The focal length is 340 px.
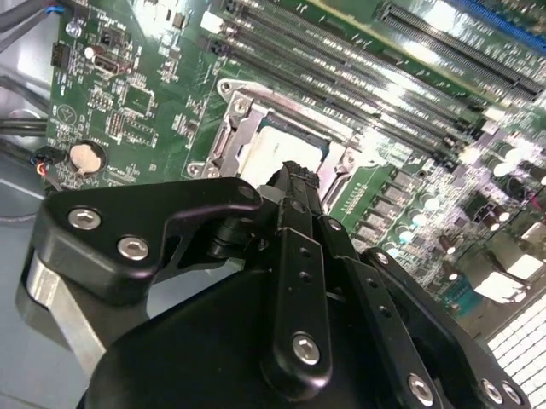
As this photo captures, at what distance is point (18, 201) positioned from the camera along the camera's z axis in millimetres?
218

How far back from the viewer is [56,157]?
21.3 centimetres

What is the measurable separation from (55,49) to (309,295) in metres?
0.198

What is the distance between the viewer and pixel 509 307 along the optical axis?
20.5 centimetres

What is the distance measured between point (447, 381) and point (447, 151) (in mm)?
135

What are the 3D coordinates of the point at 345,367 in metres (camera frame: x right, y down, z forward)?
(0.016, 0.035, 0.071)

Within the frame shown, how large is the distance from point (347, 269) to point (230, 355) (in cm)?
4.7

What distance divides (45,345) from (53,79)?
0.148 meters

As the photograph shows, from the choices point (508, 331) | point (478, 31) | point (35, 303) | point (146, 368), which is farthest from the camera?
point (508, 331)

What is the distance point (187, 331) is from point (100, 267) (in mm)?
20

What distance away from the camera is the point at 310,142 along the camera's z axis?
19.5 cm

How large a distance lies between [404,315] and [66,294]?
90 mm

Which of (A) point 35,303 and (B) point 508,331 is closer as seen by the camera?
(A) point 35,303

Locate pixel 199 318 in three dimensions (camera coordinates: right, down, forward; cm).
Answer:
(-1.4, 2.3, 6.7)

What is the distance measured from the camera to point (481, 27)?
16.3cm

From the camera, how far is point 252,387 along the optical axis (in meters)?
0.058

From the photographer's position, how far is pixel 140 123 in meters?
0.205

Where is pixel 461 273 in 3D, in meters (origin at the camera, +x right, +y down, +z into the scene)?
(0.128, 0.048, 0.226)

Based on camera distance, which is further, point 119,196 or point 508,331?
point 508,331

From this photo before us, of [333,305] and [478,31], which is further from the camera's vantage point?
[478,31]

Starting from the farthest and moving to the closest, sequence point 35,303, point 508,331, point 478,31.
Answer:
point 508,331
point 478,31
point 35,303

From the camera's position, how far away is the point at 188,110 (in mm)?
198

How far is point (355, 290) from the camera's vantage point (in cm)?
8.9
